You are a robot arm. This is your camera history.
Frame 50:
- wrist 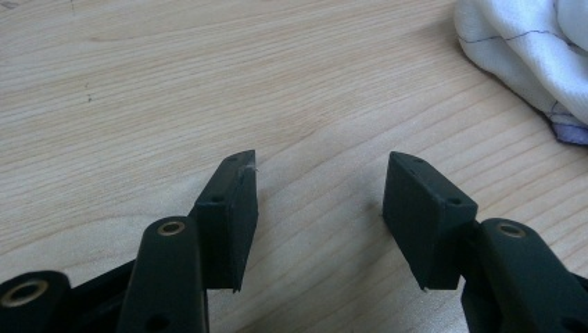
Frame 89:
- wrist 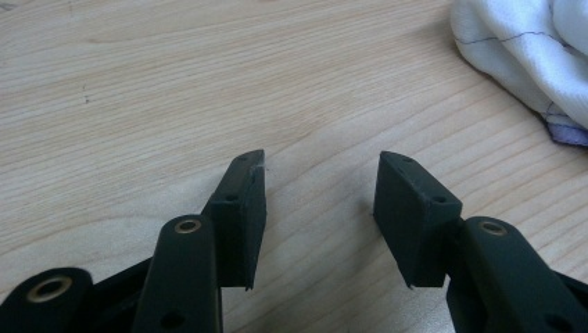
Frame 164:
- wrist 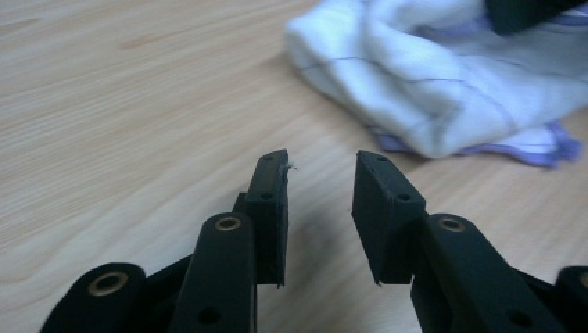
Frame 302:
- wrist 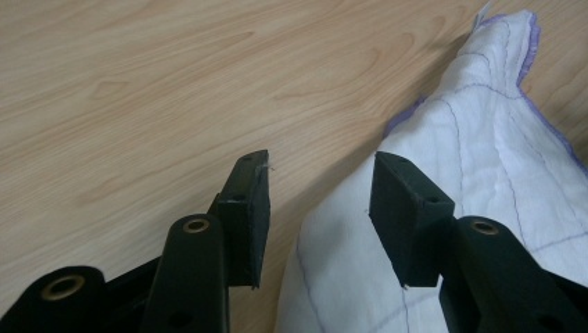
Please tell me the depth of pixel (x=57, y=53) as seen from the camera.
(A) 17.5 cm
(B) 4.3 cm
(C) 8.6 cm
A
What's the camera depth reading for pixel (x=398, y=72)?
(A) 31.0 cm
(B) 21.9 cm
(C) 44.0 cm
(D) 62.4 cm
B
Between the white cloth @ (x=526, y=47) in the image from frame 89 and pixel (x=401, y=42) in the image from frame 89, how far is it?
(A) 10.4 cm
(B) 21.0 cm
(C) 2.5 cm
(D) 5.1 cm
D
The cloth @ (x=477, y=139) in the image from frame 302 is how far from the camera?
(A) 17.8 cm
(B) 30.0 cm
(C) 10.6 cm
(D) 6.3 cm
A
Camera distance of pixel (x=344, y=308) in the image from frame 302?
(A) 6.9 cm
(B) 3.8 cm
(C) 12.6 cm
C
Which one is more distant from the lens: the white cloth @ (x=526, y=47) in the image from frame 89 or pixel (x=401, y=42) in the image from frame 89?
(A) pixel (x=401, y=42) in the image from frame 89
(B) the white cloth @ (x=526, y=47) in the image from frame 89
A
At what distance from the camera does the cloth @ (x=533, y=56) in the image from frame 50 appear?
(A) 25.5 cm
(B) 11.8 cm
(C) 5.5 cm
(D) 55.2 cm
B
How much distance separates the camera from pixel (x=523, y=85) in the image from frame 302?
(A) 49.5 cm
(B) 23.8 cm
B
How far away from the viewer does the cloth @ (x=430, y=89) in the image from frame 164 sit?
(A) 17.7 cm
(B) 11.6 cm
B
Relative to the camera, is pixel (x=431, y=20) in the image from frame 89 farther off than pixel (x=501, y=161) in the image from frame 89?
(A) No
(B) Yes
B
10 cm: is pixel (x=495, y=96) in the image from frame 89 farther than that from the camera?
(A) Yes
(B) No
A
